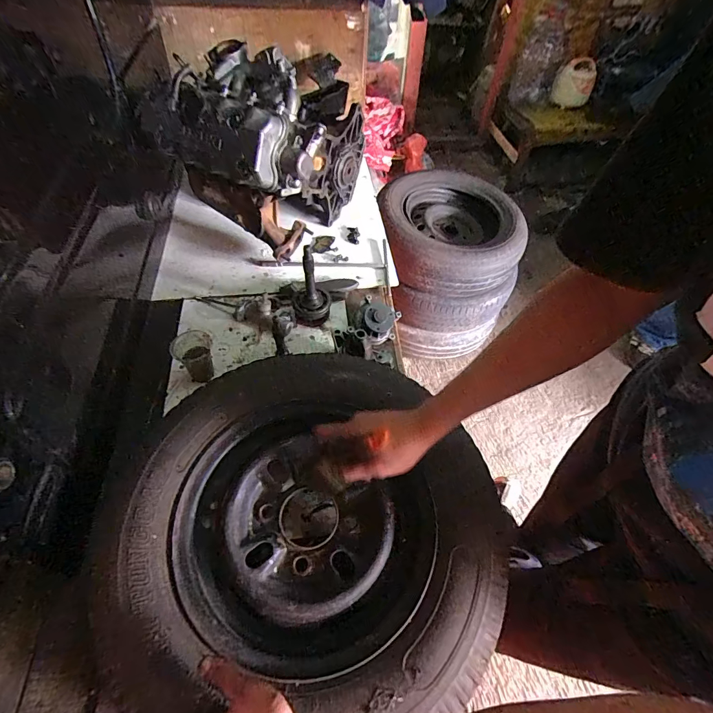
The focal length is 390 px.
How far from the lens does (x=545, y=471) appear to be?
1371 mm

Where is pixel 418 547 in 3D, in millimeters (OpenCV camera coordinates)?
(79, 242, 493)

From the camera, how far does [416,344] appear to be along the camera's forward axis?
58.46 inches

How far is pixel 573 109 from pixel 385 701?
270.1cm

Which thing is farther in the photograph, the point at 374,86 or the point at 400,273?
the point at 374,86

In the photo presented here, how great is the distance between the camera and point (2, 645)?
20.29 inches

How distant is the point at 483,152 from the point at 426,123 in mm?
402

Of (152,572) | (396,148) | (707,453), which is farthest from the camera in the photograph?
(396,148)

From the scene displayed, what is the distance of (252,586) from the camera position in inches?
18.07

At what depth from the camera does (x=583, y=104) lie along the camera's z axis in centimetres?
216.7

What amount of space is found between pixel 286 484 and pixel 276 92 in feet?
2.413

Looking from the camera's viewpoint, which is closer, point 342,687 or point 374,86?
point 342,687

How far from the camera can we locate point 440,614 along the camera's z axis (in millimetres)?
450

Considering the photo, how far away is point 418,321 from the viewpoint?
4.625 feet

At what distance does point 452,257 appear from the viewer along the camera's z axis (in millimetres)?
1180

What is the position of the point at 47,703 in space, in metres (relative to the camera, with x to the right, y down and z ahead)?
(-0.381, 0.428, 0.480)

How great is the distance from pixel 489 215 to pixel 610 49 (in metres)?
1.544

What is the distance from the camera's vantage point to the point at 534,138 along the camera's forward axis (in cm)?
214.4

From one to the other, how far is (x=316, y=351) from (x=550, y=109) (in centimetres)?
217.9

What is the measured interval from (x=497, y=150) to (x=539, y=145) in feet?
1.027

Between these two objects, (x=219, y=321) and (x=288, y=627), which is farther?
(x=219, y=321)

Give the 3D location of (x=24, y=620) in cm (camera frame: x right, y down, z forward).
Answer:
(-45.6, 36.3, 53.5)

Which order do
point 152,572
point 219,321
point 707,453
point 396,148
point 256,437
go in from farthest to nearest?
point 396,148 → point 219,321 → point 256,437 → point 152,572 → point 707,453
